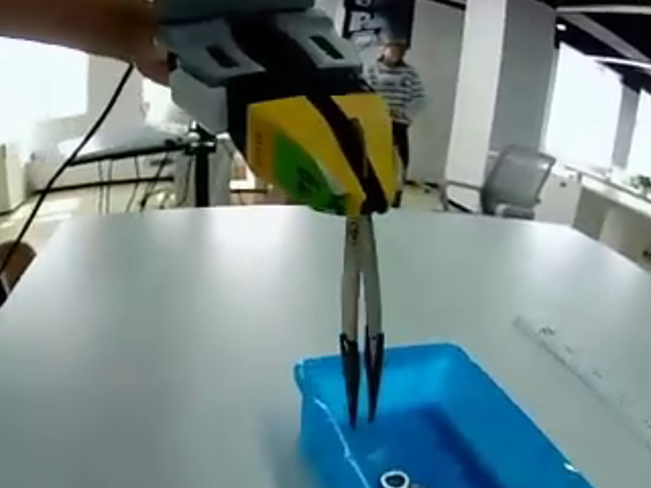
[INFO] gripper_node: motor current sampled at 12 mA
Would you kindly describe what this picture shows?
A gripper with two slim, dark-tipped fingers points down into a blue open-topped bin on a pale table, with a person in a striped top and an office chair in the bright room behind.

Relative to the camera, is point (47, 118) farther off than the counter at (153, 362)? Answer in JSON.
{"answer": true}

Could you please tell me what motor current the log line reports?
The log line reports a motor current of 12 mA.

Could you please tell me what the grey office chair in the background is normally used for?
It is normally used for sitting on, for example while working at a desk.

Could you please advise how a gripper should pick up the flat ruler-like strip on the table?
Grip it gently by its edges.

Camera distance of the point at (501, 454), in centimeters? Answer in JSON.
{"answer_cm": 22.7}

